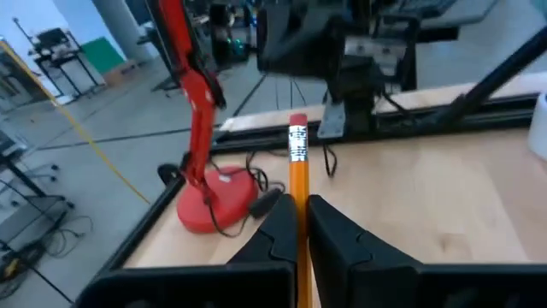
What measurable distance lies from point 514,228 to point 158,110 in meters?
3.925

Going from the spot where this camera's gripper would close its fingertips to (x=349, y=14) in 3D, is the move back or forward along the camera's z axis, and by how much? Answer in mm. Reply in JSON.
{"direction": "forward", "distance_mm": 108}

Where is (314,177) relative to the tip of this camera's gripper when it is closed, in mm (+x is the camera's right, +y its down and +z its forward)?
(57, 16, 363)

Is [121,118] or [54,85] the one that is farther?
[54,85]

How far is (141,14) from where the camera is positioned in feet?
11.292

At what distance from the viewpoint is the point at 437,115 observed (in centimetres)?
45.4

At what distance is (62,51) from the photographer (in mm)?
5261

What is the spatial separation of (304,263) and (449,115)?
0.451m

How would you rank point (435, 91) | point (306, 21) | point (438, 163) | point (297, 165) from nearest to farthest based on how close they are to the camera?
point (297, 165) → point (306, 21) → point (438, 163) → point (435, 91)

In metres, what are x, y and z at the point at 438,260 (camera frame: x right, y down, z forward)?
(0.178, 0.113, 0.300)

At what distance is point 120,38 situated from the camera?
534.6 centimetres

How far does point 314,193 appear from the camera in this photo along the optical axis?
44.3cm

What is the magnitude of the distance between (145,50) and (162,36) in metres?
6.140

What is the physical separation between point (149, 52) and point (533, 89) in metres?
6.165

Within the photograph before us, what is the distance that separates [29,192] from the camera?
2633 mm

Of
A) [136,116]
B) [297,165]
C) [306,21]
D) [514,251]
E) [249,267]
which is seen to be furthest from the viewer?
[136,116]

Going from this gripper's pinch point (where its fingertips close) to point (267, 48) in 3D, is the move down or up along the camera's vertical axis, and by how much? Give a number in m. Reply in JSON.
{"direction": "up", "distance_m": 0.097}

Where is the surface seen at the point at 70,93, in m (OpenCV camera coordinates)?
(-4.191, -1.290, 5.596)

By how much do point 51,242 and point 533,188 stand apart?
2.685 meters

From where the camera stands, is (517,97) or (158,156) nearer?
(517,97)

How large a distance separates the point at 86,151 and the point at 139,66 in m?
3.070

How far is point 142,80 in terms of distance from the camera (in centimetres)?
519.4

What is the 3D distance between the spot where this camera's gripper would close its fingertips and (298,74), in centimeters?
14.5

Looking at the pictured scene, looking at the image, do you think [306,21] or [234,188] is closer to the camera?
[306,21]

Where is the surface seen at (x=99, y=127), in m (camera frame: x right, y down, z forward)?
(-2.539, -0.430, 3.959)

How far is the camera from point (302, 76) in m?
0.230

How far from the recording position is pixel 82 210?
228.3cm
